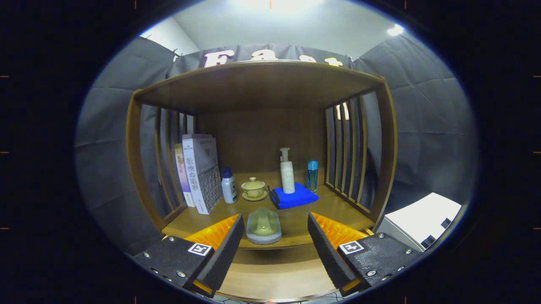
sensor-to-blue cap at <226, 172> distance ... 40 cm
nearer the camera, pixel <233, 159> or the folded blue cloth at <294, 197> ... The folded blue cloth at <294, 197>
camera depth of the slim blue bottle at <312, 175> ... 46 cm
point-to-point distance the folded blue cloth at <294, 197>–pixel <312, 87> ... 37 cm
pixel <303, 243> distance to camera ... 22 cm
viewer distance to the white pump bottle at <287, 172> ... 46 cm
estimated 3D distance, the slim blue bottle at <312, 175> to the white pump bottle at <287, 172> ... 9 cm
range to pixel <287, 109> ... 52 cm
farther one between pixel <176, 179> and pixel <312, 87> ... Pixel <176, 179>
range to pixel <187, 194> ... 36 cm
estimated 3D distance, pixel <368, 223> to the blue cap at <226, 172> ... 43 cm
